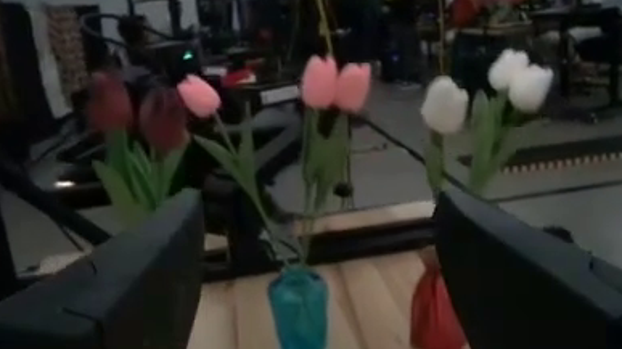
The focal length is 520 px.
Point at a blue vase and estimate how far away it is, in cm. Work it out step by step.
Pixel: (298, 291)
Edges: (274, 314), (327, 314)
Size in the image = 327 - 274 = 53 px
Real size ≈ 5.8 cm
Distance = focal length · real size / size in the image = 520 · 5.8 / 53 = 56.9 cm
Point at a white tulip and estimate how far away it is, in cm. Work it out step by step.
Pixel: (444, 105)
Edges: (437, 131), (453, 82)
Size in the image = √((453 - 437)² + (131 - 82)²) = 52 px
Real size ≈ 4.3 cm
Distance = focal length · real size / size in the image = 520 · 4.3 / 52 = 43.0 cm
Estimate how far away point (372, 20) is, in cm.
560.7
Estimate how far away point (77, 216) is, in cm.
74.5
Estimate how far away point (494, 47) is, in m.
4.765
